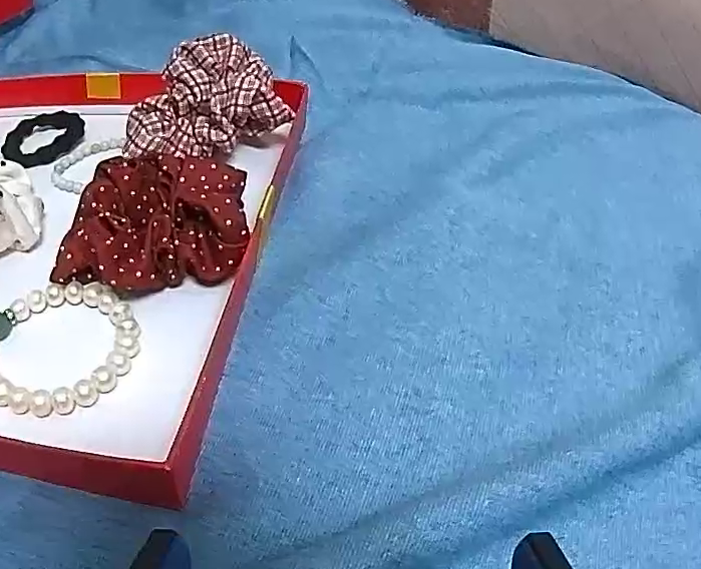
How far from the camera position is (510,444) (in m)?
0.222

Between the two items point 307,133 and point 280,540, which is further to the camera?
point 307,133

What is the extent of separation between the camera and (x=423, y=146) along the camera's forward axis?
0.376m

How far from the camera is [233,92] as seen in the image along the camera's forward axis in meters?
0.317

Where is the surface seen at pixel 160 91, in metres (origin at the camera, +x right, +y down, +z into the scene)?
(-0.121, -0.129, 0.377)

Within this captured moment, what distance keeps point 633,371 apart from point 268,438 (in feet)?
0.530

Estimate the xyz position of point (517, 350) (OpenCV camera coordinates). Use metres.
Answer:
(0.072, 0.027, 0.259)

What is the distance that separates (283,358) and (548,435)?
0.109m

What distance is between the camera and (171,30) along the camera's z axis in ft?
1.681

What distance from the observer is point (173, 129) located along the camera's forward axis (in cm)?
31.7

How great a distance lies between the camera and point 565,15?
0.549m

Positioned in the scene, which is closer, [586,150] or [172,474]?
[172,474]

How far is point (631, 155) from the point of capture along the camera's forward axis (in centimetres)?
40.7

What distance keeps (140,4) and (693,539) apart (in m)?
0.615

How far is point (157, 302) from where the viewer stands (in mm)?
258

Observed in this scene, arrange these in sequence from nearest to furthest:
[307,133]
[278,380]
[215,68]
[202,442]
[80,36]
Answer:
[202,442], [278,380], [215,68], [307,133], [80,36]

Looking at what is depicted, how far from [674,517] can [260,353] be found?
178mm

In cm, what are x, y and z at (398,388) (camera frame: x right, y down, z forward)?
(1.9, 4.0, 23.9)

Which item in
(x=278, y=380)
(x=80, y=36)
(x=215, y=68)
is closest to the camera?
(x=278, y=380)

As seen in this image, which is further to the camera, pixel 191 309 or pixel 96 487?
pixel 191 309

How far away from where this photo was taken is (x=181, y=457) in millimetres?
189

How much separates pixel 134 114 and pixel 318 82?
0.154 meters

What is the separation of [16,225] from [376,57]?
316 mm
